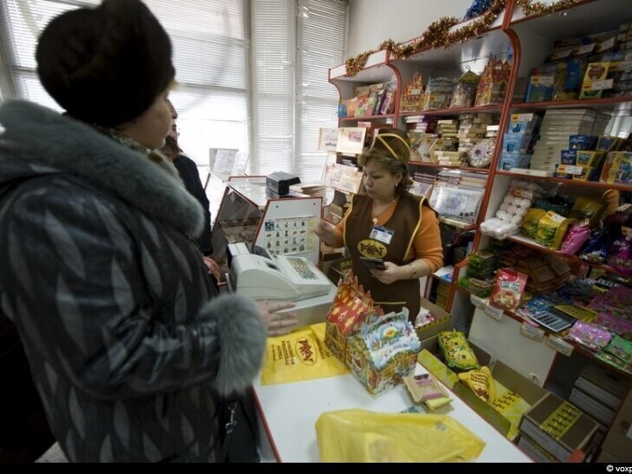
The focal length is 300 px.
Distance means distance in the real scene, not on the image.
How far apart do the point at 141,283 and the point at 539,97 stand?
7.60 feet

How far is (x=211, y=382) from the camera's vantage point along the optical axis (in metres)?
0.79

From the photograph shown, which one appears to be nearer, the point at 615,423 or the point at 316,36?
the point at 615,423

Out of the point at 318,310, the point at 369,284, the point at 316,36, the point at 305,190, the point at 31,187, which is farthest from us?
the point at 316,36

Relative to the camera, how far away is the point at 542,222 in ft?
6.11

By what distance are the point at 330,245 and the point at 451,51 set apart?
1.83 meters

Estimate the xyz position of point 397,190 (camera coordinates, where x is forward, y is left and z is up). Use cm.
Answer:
(165, -45, 26)

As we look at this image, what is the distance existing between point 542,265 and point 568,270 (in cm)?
25

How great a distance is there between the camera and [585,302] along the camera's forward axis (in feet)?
6.55

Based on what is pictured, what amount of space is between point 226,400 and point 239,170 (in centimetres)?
263

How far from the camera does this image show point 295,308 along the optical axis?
4.26ft

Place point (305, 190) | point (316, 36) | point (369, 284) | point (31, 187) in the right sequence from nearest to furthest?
point (31, 187), point (369, 284), point (305, 190), point (316, 36)

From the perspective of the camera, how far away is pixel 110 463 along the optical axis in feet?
2.26

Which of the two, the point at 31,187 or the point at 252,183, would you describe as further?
the point at 252,183

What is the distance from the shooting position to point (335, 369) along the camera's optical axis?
3.62 ft

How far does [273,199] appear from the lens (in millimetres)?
1764

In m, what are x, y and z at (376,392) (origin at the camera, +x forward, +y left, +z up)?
(0.99, -0.20, -0.51)

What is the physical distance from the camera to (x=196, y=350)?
0.64 metres

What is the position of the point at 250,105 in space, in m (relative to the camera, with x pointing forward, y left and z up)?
(3.80, 0.82, 1.66)

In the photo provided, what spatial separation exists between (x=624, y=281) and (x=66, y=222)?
280 centimetres

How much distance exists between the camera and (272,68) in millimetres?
3673

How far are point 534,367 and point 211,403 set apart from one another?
7.02ft
